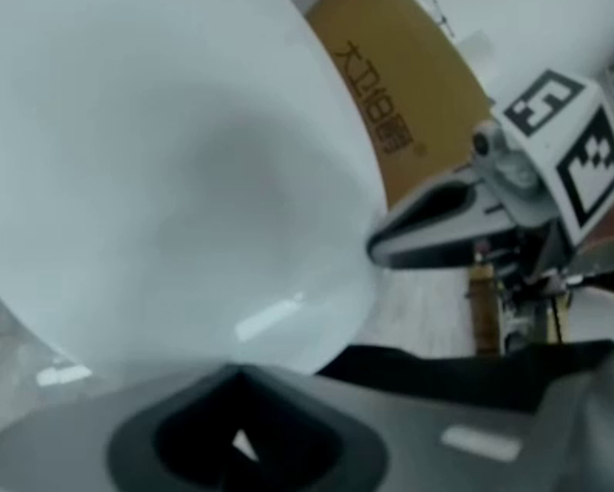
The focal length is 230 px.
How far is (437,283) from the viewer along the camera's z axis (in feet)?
5.79

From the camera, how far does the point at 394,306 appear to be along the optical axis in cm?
123.0

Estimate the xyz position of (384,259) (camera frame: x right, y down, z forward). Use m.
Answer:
(0.060, 0.010, 0.184)

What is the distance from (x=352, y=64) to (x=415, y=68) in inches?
6.91

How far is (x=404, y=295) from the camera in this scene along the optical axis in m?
1.33

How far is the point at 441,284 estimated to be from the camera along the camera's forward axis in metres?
1.83

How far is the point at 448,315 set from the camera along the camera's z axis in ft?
6.16

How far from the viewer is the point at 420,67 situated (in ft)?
1.53

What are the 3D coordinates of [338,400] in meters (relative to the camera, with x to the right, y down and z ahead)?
(0.013, 0.052, 0.073)

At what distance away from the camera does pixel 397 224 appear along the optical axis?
7.35 inches

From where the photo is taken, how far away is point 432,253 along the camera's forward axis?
16.0 centimetres

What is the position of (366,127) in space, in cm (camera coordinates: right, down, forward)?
(16.6, -30.7, 59.3)

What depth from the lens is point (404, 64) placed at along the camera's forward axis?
0.48 meters
